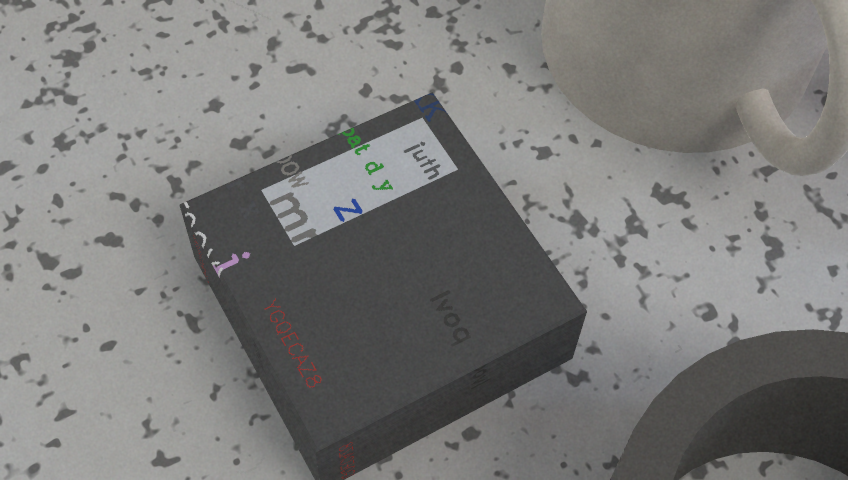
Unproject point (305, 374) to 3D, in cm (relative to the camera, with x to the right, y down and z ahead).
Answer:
(-2.8, 3.2, 28.8)

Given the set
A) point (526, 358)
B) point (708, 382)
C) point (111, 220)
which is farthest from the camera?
point (111, 220)

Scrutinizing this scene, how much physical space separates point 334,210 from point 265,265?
23 mm

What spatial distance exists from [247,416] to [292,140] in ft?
0.286

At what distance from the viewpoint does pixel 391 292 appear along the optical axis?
0.299 m

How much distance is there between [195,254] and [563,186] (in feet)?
0.350

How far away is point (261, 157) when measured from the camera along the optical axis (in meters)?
0.354

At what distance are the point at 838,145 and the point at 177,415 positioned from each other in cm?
17.9

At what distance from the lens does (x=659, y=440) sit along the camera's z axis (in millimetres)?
262

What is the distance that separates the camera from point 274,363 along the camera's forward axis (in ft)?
0.949

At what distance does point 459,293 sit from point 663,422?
62mm

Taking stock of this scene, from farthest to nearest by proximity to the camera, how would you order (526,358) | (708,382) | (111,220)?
(111,220)
(526,358)
(708,382)

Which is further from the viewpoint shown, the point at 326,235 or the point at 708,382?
the point at 326,235

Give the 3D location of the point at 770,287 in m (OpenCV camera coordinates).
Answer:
(0.096, 0.013, 0.336)

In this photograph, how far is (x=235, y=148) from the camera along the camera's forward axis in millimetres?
356

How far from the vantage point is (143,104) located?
1.190 feet

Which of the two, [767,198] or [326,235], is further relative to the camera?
[767,198]

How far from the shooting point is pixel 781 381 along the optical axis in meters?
0.270

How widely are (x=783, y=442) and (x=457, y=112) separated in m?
0.134

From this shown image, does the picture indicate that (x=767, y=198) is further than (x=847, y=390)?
Yes

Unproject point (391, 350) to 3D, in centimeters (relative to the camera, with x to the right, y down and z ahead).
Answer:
(-0.8, 2.7, 29.2)

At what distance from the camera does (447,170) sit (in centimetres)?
31.8

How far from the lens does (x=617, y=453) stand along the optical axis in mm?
311
